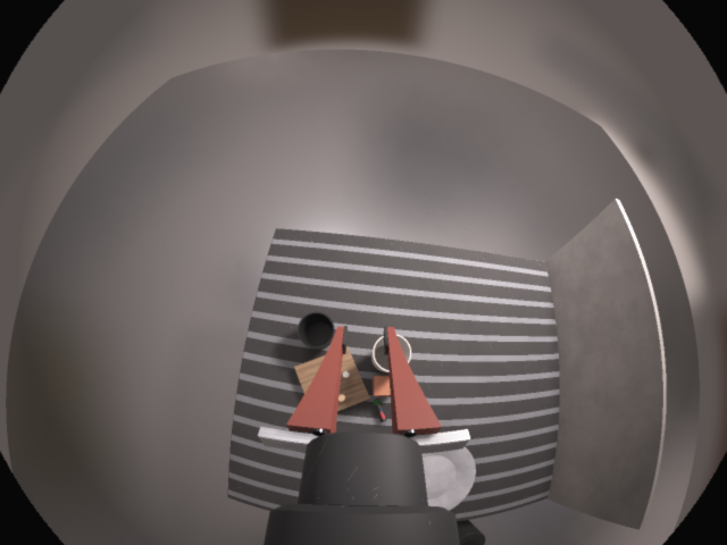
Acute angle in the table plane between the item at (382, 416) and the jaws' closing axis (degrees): 71
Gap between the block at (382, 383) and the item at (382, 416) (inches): 0.4
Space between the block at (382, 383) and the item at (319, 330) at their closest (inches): 4.3
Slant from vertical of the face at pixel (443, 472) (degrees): 90
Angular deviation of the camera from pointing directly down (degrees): 25
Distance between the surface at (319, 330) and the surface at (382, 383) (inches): 7.0
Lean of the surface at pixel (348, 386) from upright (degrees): 90
